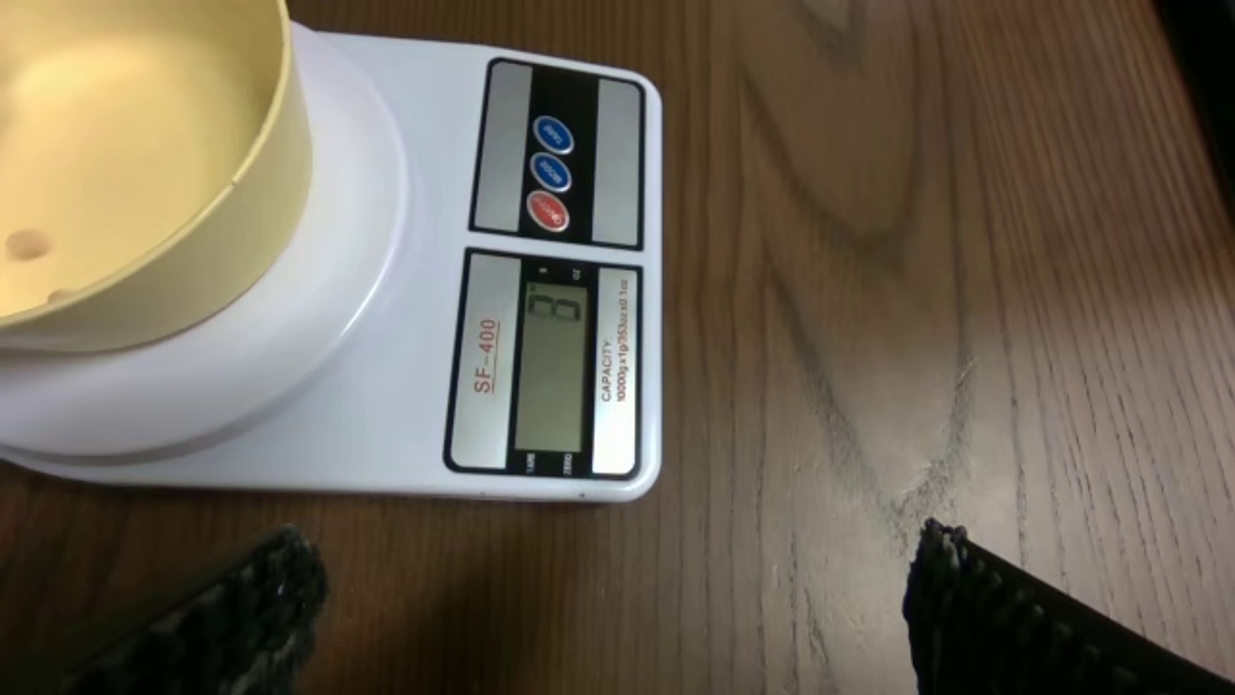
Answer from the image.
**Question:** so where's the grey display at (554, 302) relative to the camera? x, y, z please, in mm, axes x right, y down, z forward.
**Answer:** (-21, -14, 193)

